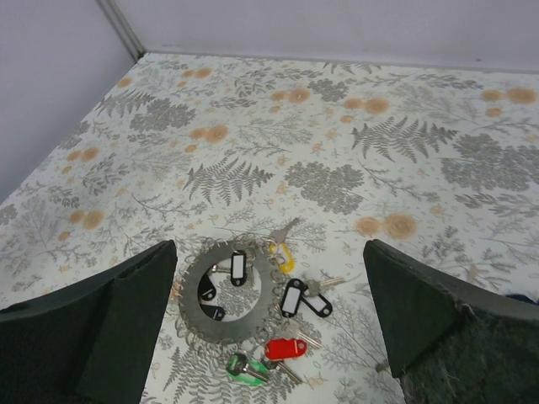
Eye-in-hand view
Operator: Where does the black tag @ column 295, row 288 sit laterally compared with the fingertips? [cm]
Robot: For the black tag @ column 295, row 288: 2.8 centimetres to the right.
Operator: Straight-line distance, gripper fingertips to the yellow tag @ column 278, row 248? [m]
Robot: I estimate 0.304 metres.
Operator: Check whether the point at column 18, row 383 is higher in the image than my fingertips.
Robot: No.
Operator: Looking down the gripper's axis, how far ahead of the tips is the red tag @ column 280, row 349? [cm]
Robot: 3.3 centimetres or so.
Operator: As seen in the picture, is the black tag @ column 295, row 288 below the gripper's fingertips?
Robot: Yes.
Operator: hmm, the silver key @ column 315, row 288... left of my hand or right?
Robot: That's right.
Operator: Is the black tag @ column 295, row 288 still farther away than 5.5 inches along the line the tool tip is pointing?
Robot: no
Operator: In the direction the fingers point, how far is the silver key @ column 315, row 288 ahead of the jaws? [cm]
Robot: 10.2 centimetres ahead.
